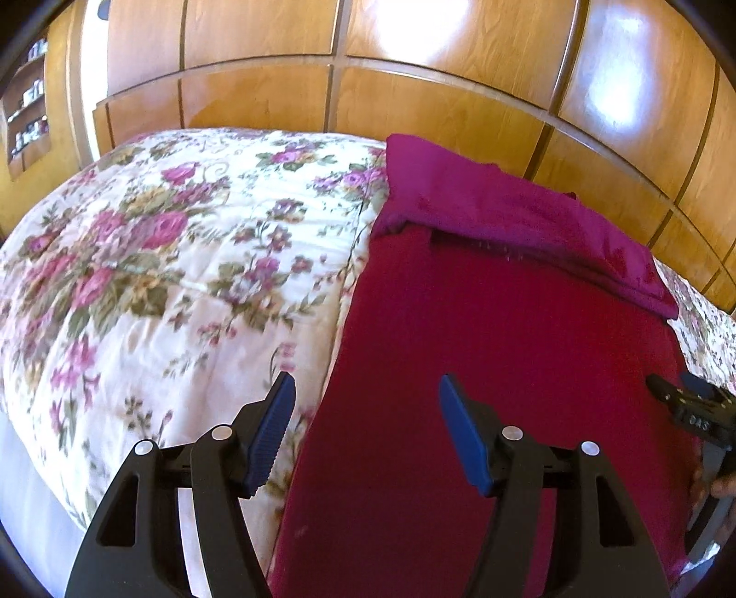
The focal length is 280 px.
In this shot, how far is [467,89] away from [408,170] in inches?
11.05

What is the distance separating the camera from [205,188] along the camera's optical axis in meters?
0.251

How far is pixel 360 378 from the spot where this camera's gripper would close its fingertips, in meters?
0.008

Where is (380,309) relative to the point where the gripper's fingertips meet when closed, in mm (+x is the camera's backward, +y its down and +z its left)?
(-37, -34, -8)

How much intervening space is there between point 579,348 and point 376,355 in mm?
153

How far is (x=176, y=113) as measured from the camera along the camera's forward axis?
0.427 m

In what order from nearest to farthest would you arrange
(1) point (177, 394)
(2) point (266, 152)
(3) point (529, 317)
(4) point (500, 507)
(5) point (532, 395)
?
(4) point (500, 507) < (1) point (177, 394) < (5) point (532, 395) < (3) point (529, 317) < (2) point (266, 152)

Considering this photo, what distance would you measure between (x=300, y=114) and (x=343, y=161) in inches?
9.94

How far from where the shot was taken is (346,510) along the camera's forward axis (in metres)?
0.094

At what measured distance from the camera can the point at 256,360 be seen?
14.2 centimetres

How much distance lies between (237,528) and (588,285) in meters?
0.307

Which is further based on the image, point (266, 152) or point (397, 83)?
point (397, 83)

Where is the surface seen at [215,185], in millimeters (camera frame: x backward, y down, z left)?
(-256, -134, 166)

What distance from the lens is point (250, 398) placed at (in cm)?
12.7

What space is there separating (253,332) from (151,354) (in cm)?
6.5

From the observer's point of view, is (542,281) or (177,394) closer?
(177,394)

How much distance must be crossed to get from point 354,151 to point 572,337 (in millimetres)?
328

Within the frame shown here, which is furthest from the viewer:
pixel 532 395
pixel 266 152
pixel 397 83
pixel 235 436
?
pixel 397 83

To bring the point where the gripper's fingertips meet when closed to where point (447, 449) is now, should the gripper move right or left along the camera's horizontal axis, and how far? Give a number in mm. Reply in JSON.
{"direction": "right", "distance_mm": 38}

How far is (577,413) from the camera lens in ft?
0.428

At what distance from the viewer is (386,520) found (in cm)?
9.3

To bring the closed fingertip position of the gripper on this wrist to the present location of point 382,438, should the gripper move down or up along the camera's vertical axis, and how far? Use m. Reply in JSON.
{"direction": "down", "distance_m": 0.024}

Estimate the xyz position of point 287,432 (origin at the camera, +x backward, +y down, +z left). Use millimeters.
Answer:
(-120, 58, 38)

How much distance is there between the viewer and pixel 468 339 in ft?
0.527

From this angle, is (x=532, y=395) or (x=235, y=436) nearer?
(x=235, y=436)

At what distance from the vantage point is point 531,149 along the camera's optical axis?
395 millimetres

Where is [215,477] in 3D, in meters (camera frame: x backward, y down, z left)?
(-0.054, 0.042, 0.038)
